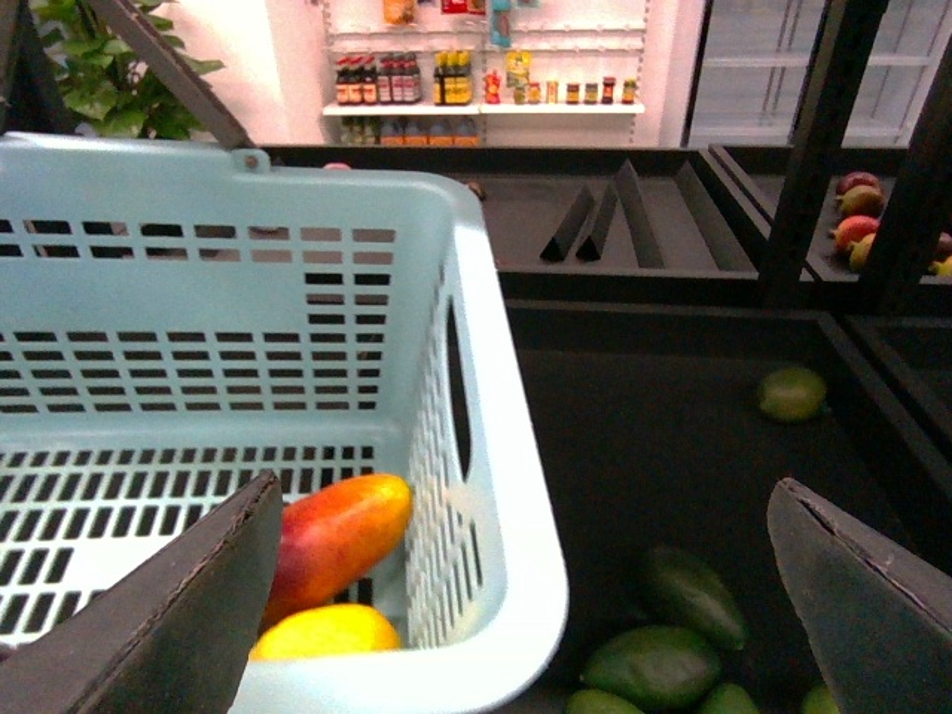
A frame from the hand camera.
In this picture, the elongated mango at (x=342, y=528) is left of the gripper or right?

left

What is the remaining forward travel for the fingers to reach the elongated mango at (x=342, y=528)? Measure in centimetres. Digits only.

15.1

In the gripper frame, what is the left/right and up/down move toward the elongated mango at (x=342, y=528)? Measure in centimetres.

left by 7.9, down by 16.2

